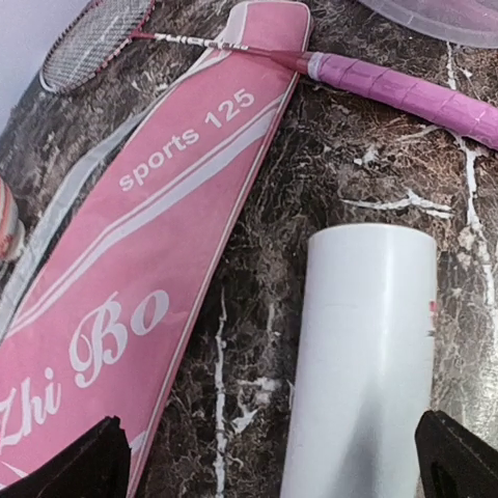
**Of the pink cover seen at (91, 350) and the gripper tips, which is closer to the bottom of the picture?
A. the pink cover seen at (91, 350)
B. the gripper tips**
B. the gripper tips

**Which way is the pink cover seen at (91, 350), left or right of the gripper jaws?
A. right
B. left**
B. left

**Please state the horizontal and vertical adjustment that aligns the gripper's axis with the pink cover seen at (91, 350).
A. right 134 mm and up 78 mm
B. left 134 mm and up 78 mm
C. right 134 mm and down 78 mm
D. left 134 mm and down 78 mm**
D. left 134 mm and down 78 mm

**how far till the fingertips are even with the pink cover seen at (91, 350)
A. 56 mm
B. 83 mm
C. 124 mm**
C. 124 mm

